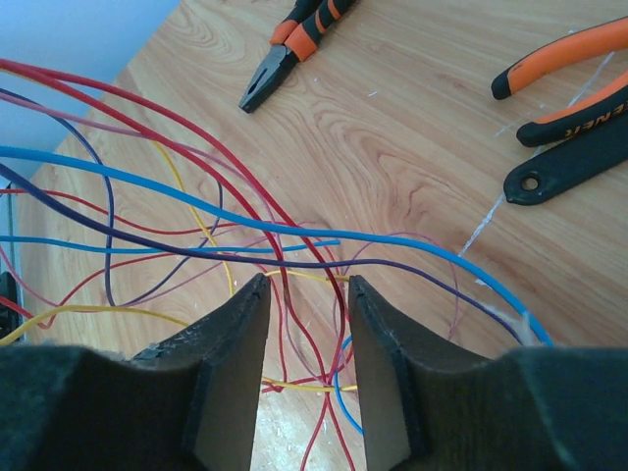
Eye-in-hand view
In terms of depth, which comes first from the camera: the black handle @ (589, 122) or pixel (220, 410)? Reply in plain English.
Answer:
Out of the black handle @ (589, 122) and pixel (220, 410), closest to the camera is pixel (220, 410).
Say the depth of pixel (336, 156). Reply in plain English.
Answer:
Pixel (336, 156) appears at a camera distance of 282 millimeters.
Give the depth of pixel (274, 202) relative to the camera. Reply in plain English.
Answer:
Relative to the camera, pixel (274, 202) sits at a depth of 286 millimeters.
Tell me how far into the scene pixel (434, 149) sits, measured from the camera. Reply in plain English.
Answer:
Relative to the camera, pixel (434, 149) sits at a depth of 242 millimeters.
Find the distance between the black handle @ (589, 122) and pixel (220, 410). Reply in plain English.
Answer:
In the real scene, the black handle @ (589, 122) and pixel (220, 410) are separated by 215 millimeters, point to point.
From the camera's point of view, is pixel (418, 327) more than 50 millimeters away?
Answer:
yes
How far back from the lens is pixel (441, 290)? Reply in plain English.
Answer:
Pixel (441, 290) sits 206 millimeters from the camera.
